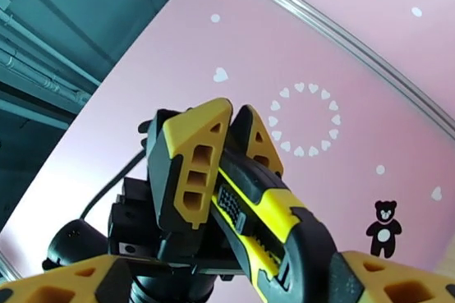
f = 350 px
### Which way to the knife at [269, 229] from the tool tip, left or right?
Right, judging by the image.

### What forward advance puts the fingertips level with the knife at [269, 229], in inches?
Still 1.2 in.

